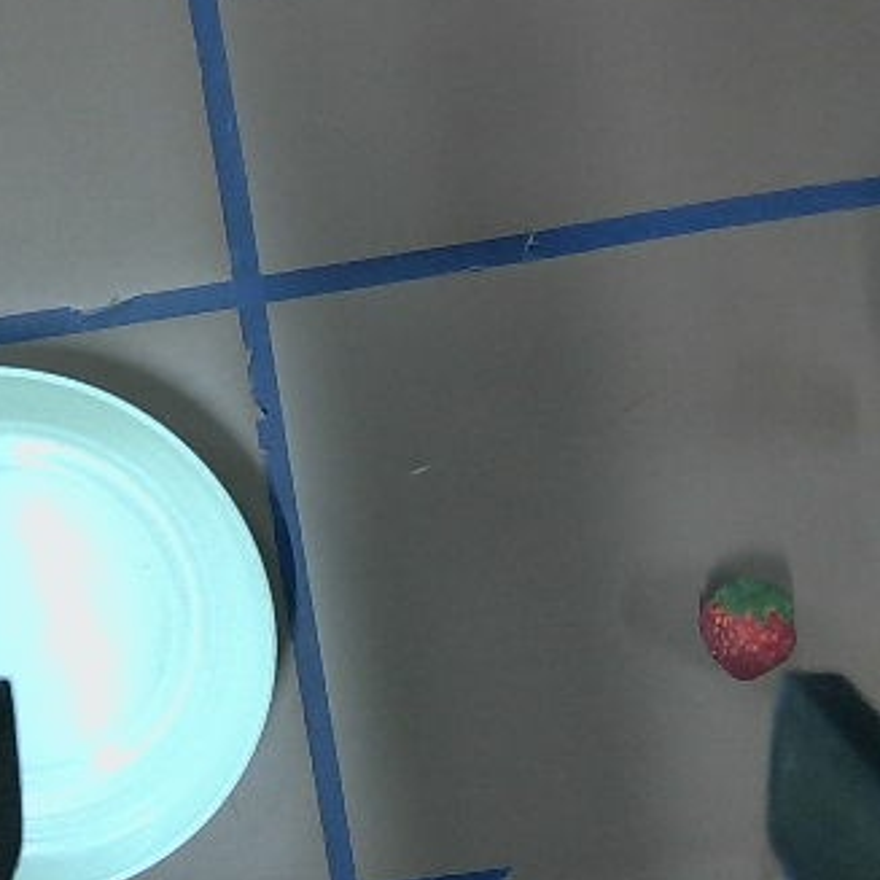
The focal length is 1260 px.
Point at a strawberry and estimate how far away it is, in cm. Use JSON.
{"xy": [744, 614], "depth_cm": 43.6}
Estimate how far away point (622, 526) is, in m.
0.46
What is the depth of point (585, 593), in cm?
46.2
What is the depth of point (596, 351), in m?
0.45
